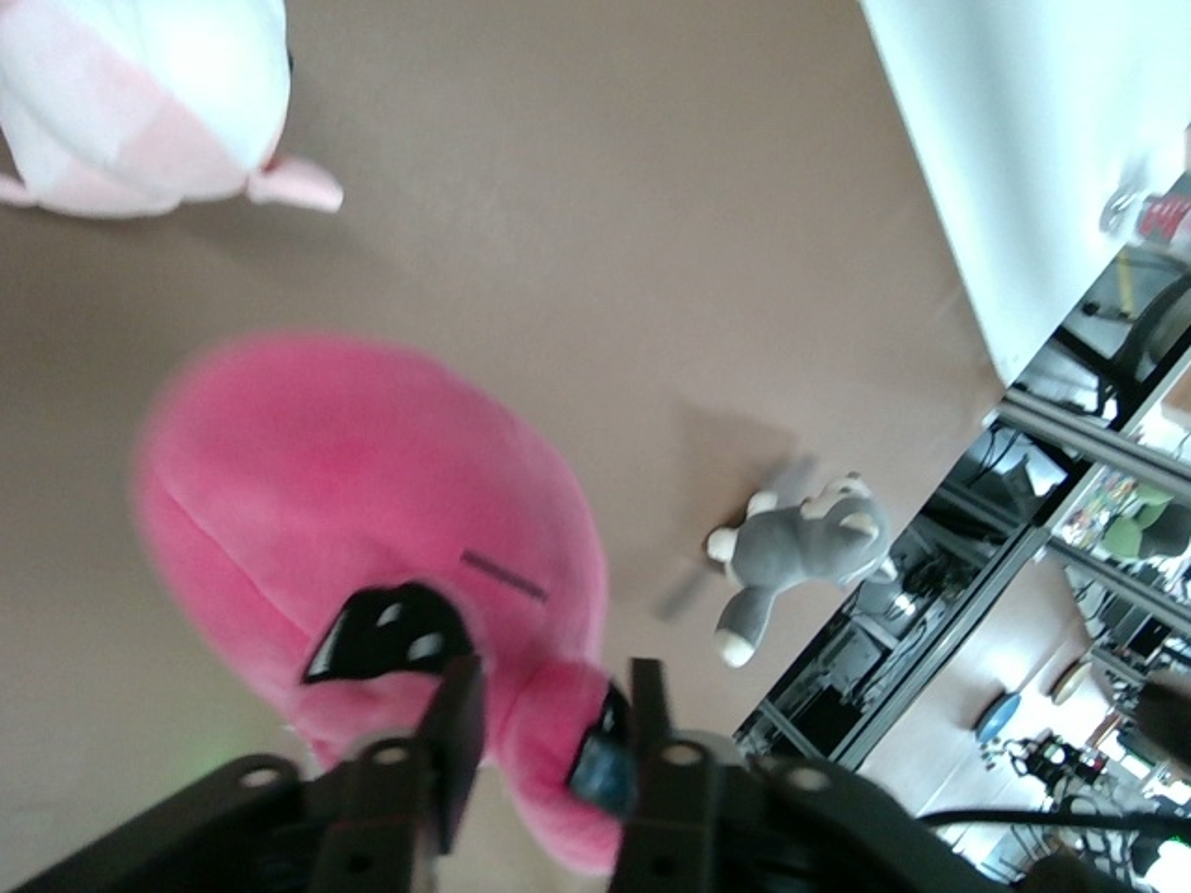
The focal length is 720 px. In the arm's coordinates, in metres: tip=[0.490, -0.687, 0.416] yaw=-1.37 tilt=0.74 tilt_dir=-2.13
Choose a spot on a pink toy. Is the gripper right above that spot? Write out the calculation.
Pink toy: at (358, 521)
Spot straight below the gripper: (556, 727)
Error right in the picture ≈ -0.020 m
Error up in the picture ≈ 0.023 m
Picture right, in the arm's axes = (cos(yaw), sin(yaw)) = (cos(-1.37), sin(-1.37)) = (0.199, -0.980)
Picture up, in the arm's axes = (-sin(yaw), cos(yaw)) = (0.980, 0.199)
Move = error right · picture right + error up · picture up = -0.020 · (0.199, -0.980) + 0.023 · (0.980, 0.199) = (0.019, 0.024) m
New position = tip + move = (0.490, -0.687) + (0.019, 0.024) = (0.509, -0.663) m
Length of the move = √(0.019² + 0.024²) = 0.031 m
Lined up (within 0.02 m)? 0.031 ≥ 0.02, so no
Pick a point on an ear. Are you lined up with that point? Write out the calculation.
Ear: at (291, 181)
Spot straight below the gripper: (556, 727)
Error right in the picture ≈ 0.024 m (measured in the arm's xy plane; from this camera angle, the point appears left of the landing spot)
Error up in the picture ≈ 0.071 m
Picture right, in the arm's axes = (cos(yaw), sin(yaw)) = (cos(-1.37), sin(-1.37)) = (0.199, -0.980)
Picture up, in the arm's axes = (-sin(yaw), cos(yaw)) = (0.980, 0.199)
Move = error right · picture right + error up · picture up = 0.024 · (0.199, -0.980) + 0.071 · (0.980, 0.199) = (0.074, -0.009) m
New position = tip + move = (0.490, -0.687) + (0.074, -0.009) = (0.564, -0.696) m
Length of the move = √(0.074² + (-0.009)²) = 0.075 m
Lined up (within 0.02 m)? 0.075 ≥ 0.02, so no
